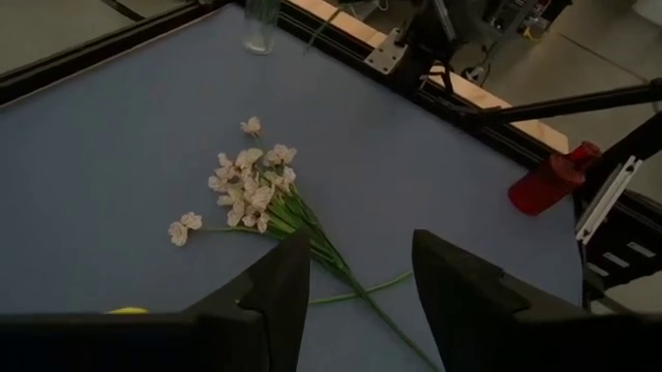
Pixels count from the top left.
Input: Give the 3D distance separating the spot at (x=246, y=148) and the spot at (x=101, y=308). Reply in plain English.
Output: I'd say 23.1cm.
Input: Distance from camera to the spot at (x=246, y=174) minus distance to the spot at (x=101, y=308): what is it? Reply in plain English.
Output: Something like 8.3cm.
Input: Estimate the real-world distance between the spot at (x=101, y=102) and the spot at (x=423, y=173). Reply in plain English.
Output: 43.8cm
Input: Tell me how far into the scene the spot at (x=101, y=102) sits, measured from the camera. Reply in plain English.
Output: Maybe 40.6cm.
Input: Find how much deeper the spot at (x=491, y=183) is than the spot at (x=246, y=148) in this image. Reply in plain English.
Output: 10.8cm more distance.
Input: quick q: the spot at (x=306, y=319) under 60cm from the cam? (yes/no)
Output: Yes.
